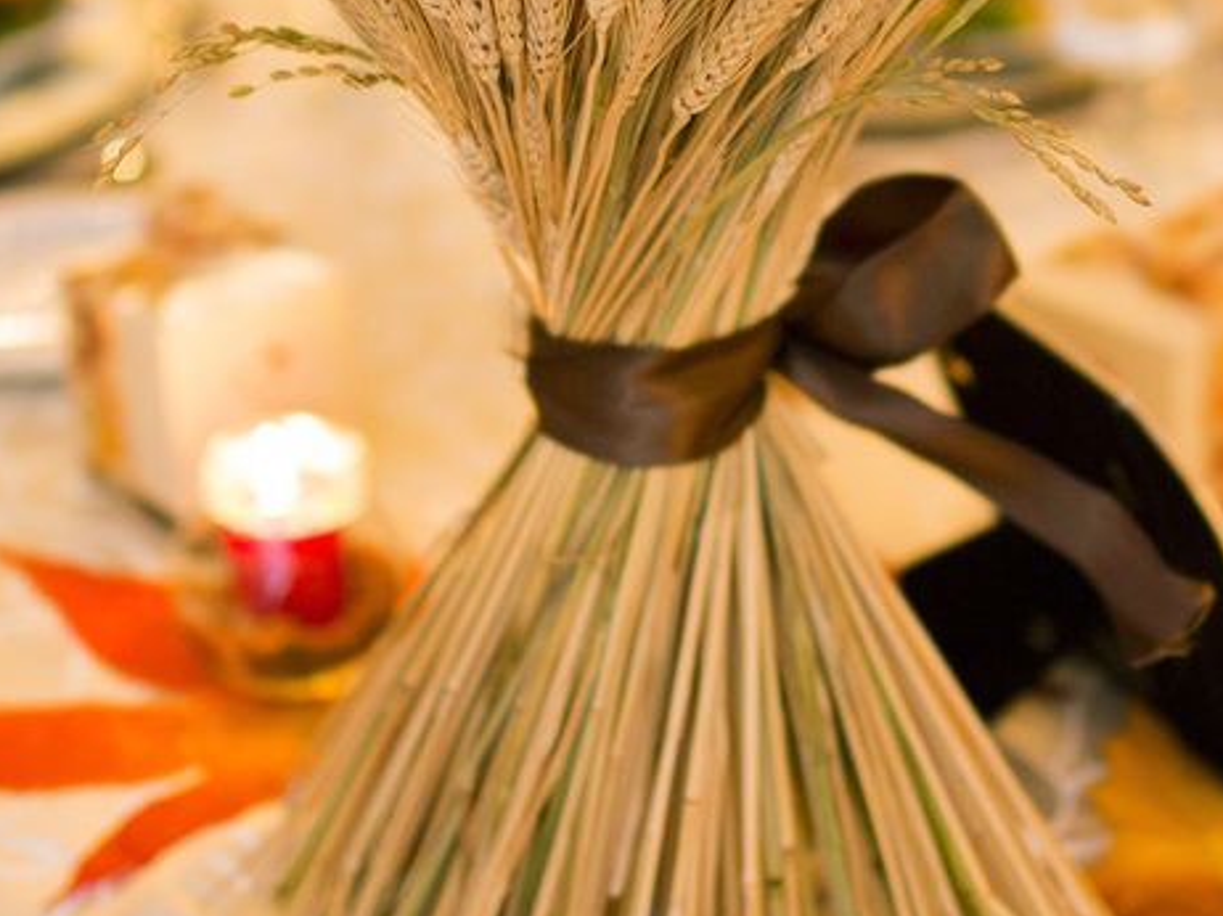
- Which sits further from the lens, the brown satin ribbon or the square gift box located at 202,345?
- the square gift box
- is the square gift box located at 202,345 thinner than 0.03 m across
(yes/no)
- no
